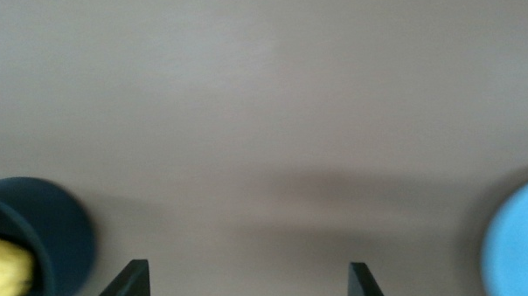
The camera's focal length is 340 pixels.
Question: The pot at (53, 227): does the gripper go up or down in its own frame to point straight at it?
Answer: Move down.

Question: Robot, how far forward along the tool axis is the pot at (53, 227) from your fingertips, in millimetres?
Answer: Looks like 162 millimetres.

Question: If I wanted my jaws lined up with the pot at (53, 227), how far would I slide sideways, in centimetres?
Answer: Something like 20.3 centimetres left.

